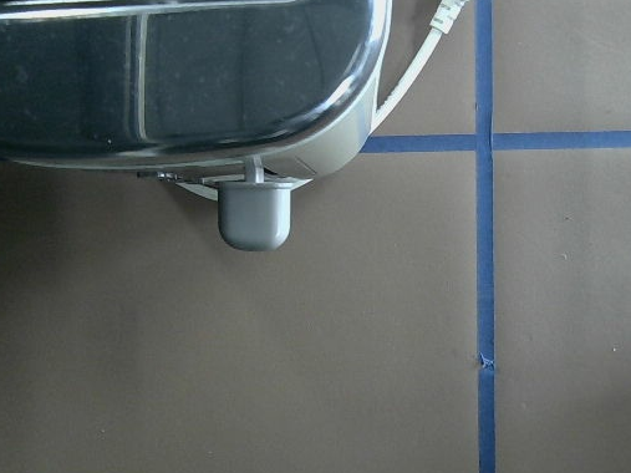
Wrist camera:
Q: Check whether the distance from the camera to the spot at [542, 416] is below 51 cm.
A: Yep
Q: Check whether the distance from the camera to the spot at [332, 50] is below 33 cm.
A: Yep
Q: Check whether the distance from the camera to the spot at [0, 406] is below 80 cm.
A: Yep
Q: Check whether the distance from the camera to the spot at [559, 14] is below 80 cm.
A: Yep
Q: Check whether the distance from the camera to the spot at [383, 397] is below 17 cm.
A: Nope
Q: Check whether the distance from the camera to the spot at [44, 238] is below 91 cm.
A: Yep
